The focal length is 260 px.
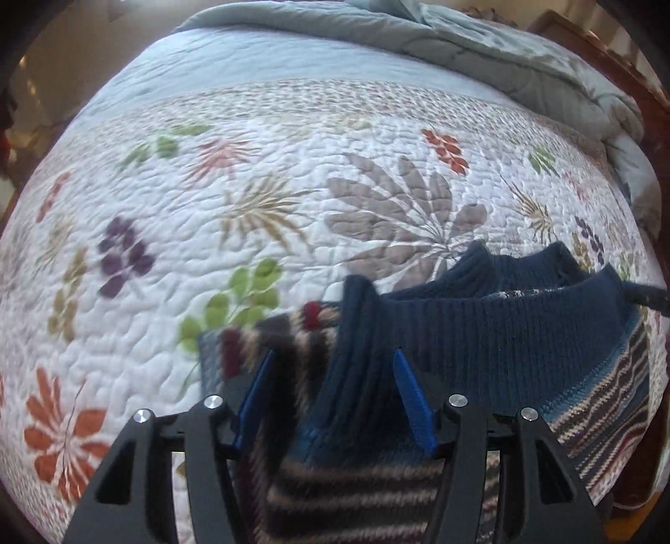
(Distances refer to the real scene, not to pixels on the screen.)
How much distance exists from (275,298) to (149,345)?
0.105m

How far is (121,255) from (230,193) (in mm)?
120

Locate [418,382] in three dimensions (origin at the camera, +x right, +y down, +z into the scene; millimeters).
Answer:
(32, 37, 88)

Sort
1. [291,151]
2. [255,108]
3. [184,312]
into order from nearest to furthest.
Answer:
1. [184,312]
2. [291,151]
3. [255,108]

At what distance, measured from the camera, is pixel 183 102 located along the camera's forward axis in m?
0.301

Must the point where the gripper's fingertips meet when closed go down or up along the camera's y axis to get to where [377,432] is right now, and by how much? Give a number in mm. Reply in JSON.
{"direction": "down", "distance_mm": 40}

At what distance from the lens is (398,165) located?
9.78 inches

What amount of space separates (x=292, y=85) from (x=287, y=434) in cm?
47.2

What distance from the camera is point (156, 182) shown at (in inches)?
8.34

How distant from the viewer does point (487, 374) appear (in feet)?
0.427

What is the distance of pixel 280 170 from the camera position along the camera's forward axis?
0.755ft

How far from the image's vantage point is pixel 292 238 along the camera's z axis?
196 mm

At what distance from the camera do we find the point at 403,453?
0.111 meters

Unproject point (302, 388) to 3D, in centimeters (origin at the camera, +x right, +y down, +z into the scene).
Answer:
(-1.6, 5.3, 12.2)

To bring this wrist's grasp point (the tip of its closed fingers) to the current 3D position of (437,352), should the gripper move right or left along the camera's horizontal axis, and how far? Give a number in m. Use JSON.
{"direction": "right", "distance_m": 0.058}

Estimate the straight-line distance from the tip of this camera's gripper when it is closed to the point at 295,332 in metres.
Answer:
0.023

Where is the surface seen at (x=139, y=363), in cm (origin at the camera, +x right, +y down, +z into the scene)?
(-14.3, 5.8, 14.2)

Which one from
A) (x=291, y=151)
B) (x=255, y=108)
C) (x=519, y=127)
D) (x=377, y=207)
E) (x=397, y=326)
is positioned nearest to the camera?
(x=397, y=326)

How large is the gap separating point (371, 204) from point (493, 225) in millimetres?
132

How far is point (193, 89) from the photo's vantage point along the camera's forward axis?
33.0cm

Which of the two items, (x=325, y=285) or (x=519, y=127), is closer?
(x=325, y=285)

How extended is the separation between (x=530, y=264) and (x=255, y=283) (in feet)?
0.814

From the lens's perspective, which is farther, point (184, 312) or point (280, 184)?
point (280, 184)

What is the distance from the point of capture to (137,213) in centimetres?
19.2

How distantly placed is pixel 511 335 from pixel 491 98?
0.597m

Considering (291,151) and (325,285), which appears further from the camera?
(291,151)

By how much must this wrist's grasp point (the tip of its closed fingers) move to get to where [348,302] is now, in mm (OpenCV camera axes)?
(8, -25, 7)
